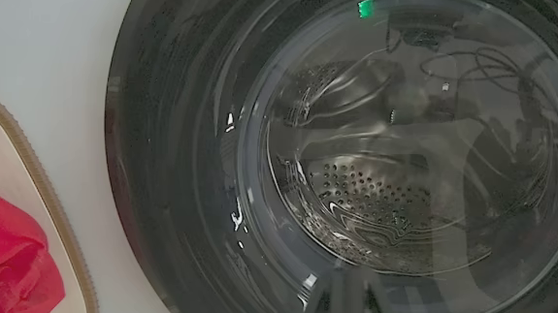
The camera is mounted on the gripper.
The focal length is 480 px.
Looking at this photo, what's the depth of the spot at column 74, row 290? Close to 47.1 cm.
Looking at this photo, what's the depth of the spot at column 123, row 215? Close to 39.6 cm.
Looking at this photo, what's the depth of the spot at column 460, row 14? Close to 32.3 cm.
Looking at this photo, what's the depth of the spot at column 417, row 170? Close to 37.4 cm.
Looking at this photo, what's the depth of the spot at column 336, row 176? Close to 39.6 cm.
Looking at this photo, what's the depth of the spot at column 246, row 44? Close to 34.6 cm.
